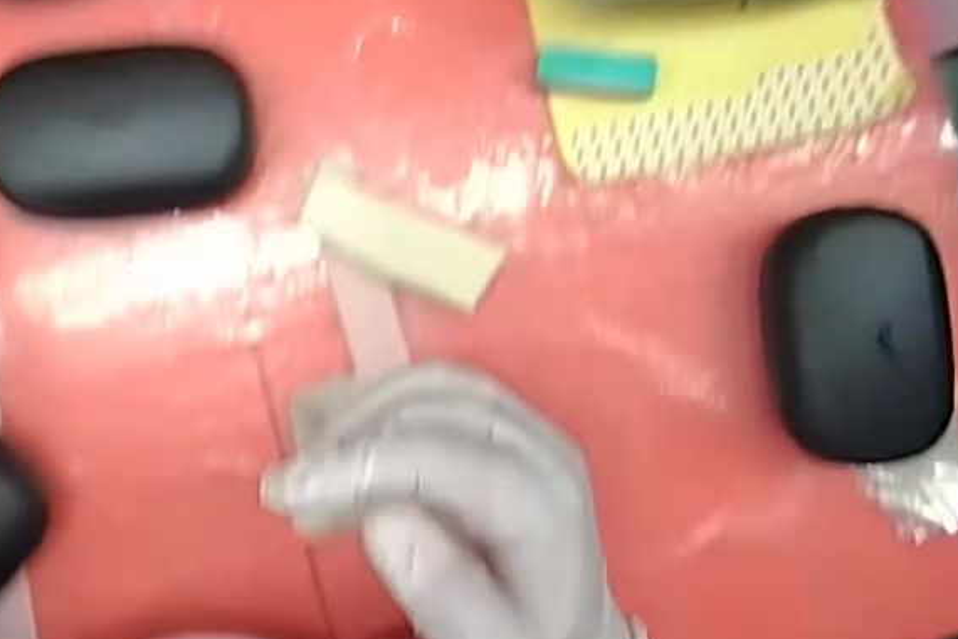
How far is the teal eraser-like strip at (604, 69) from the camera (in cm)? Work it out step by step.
Endpoints: (535, 67), (657, 78)
Physical span ≈ 4.2 cm
Span in pixels = sqrt((657 - 535)^2 + (78 - 67)^2) = 122 px
Focal length ≈ 940 px
Distance from the camera = focal length * physical span / span in pixels = 940 * 4.2 / 122 = 32.4 cm
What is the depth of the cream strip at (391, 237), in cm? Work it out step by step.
Endpoints: (307, 194), (489, 289)
Physical span ≈ 7.1 cm
Span in pixels = sqrt((489 - 307)^2 + (289 - 194)^2) = 205 px
Distance from the camera = focal length * physical span / span in pixels = 940 * 7.1 / 205 = 32.6 cm
